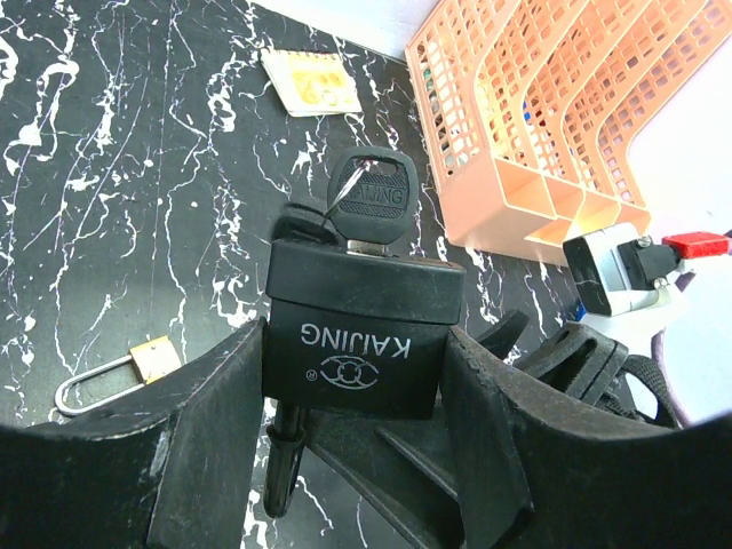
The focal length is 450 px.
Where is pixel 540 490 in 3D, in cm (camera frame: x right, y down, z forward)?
(2.6, 3.0, 6.4)

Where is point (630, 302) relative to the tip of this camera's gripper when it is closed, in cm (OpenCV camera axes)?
(12.4, -0.8, 5.0)

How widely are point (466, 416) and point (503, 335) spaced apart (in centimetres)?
17.2

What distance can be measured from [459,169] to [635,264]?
33.7 centimetres

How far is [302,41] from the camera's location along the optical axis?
0.531m

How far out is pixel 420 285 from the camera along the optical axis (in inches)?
5.11

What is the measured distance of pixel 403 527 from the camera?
16.3 centimetres

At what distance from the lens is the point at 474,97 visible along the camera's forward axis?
50.9 centimetres

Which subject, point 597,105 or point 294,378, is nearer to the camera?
point 294,378

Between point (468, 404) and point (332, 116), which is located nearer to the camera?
point (468, 404)

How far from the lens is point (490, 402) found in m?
0.087

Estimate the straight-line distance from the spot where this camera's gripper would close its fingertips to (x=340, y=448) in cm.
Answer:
5.7

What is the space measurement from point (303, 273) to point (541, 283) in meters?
0.523

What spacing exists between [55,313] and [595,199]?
59.4 centimetres

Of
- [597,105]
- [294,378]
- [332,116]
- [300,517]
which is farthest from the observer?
[597,105]

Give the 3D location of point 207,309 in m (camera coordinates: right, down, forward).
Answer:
(-0.114, 0.024, 0.341)

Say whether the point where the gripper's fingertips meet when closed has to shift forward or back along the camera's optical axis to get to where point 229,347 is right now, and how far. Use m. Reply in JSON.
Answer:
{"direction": "back", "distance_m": 0.031}

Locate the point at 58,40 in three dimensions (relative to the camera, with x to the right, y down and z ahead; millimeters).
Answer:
(-247, -196, 366)

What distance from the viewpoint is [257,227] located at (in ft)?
1.293

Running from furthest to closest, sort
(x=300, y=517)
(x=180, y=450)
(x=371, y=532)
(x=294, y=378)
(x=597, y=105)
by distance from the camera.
(x=597, y=105) > (x=371, y=532) > (x=300, y=517) > (x=294, y=378) > (x=180, y=450)

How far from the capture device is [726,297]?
547 mm

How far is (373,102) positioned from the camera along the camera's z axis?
553 mm

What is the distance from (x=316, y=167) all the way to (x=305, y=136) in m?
0.038

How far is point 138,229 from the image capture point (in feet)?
1.109

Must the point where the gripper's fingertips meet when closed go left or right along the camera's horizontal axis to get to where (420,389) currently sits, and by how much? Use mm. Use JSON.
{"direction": "right", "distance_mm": 21}

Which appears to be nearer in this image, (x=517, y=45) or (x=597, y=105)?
(x=517, y=45)

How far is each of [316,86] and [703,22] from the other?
1.751 ft
